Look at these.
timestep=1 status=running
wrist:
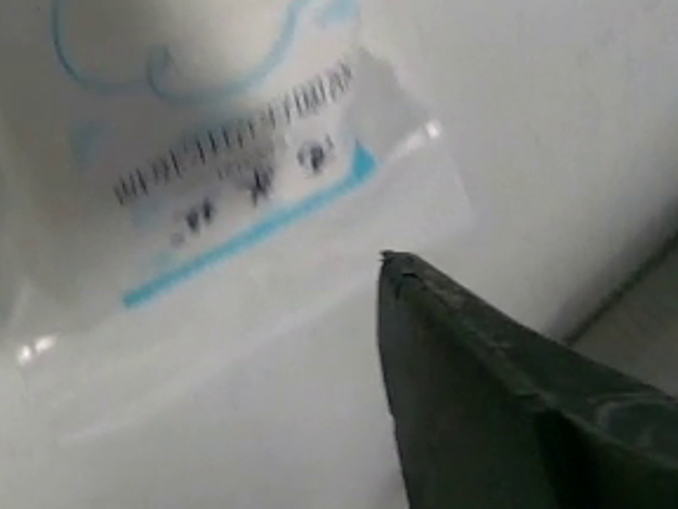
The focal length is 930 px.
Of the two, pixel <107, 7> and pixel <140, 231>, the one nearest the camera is pixel <107, 7>.
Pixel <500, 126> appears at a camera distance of 0.266 m.
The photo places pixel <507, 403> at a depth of 0.094 m.
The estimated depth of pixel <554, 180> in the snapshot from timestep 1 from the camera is 0.296 m.
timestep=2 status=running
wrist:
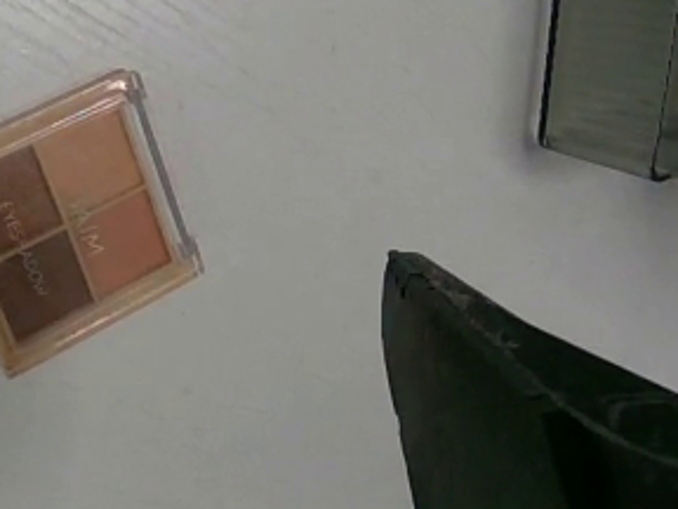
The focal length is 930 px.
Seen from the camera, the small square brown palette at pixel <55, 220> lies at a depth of 0.253 m.
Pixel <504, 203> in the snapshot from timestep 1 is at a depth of 0.291 m.
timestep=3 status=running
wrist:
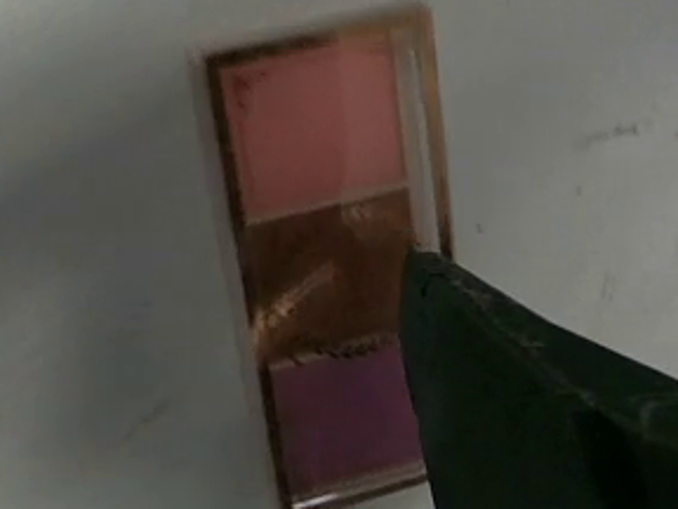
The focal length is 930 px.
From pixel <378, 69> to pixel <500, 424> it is 0.094 m.
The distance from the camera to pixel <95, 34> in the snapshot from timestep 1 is 0.133 m.
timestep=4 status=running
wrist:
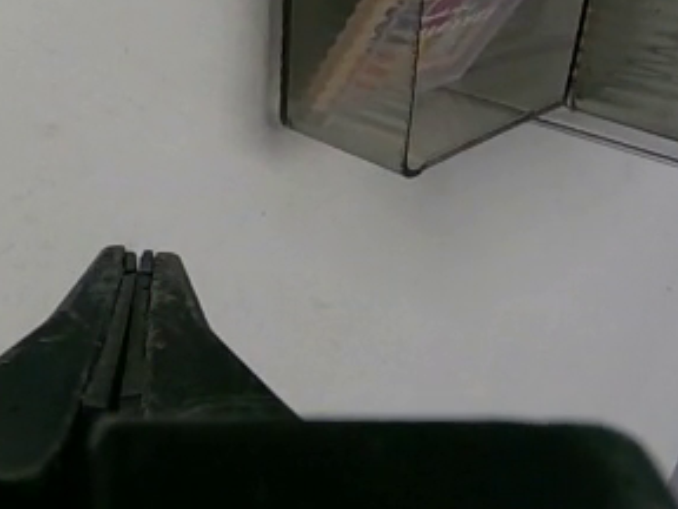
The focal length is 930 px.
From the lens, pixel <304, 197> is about 0.320 m away.
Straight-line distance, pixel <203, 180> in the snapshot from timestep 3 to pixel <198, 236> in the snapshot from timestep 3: 0.012 m.
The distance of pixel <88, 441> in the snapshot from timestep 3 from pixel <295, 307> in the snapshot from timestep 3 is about 0.052 m.
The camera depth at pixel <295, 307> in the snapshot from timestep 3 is 0.195 m.
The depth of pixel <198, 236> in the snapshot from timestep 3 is 0.186 m.
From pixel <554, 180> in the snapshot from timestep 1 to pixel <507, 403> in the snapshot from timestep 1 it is 0.211 m.
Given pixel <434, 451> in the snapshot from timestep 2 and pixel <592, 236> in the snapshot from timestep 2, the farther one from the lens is pixel <592, 236> in the snapshot from timestep 2.
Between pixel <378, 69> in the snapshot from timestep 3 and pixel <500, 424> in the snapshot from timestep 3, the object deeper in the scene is pixel <378, 69> in the snapshot from timestep 3.
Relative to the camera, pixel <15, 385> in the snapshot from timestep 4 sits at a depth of 0.086 m.
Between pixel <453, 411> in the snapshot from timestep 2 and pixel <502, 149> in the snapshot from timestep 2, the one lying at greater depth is pixel <502, 149> in the snapshot from timestep 2.
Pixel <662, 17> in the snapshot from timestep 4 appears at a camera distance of 0.284 m.
